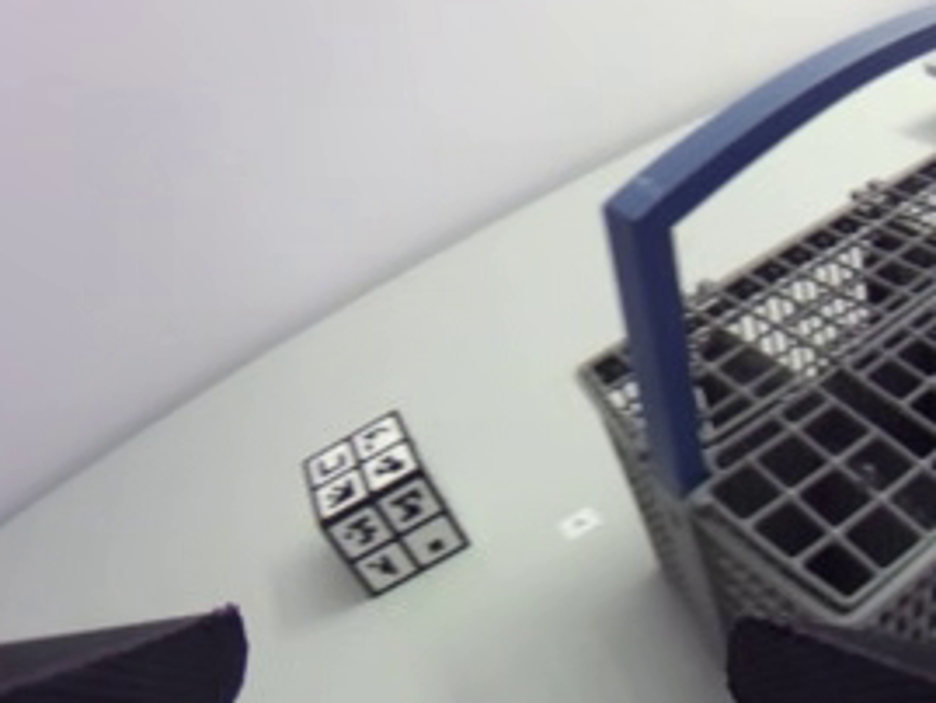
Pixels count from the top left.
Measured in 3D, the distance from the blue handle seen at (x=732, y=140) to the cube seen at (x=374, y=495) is 0.254 metres.
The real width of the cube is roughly 0.057 metres.
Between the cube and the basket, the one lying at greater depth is the cube.
